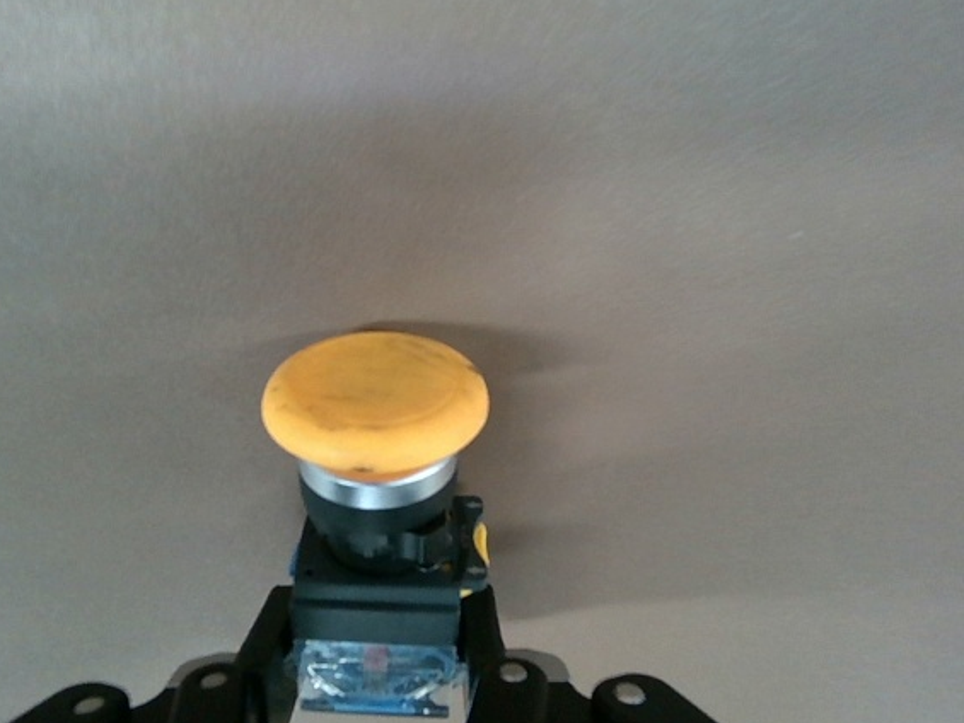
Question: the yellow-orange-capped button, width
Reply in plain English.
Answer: Looks like 1.6 in.

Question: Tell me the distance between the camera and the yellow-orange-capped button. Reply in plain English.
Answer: About 4.5 in.

